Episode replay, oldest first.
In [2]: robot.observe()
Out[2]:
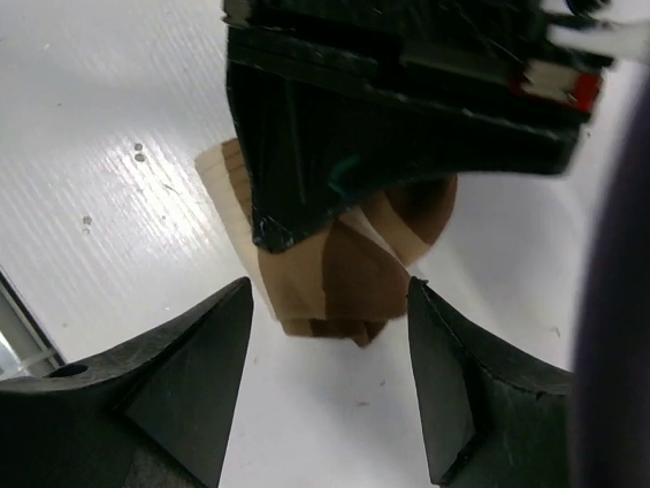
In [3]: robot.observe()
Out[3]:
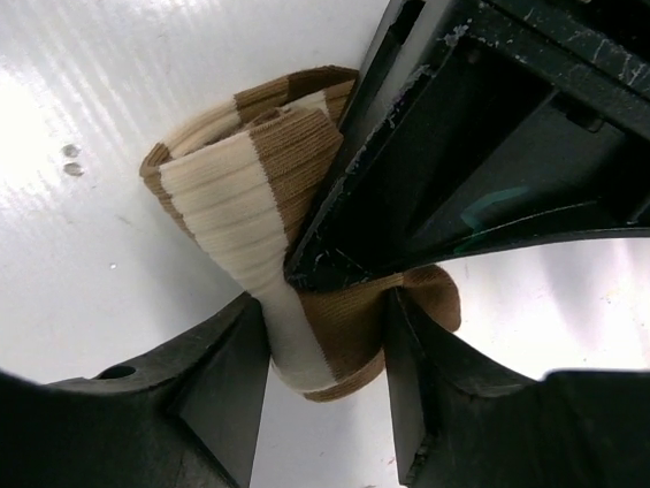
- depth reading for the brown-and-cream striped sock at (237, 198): 11.3 cm
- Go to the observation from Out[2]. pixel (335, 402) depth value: 22.9 cm
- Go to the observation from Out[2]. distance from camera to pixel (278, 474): 23.1 cm
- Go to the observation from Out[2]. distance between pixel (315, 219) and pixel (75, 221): 12.9 cm
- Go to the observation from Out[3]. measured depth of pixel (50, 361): 14.0 cm
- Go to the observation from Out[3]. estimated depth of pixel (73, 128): 13.1 cm
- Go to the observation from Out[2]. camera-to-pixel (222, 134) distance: 21.8 cm
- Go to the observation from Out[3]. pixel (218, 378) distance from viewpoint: 7.3 cm
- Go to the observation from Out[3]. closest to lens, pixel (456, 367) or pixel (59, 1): pixel (456, 367)
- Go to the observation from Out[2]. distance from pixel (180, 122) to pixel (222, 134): 2.1 cm
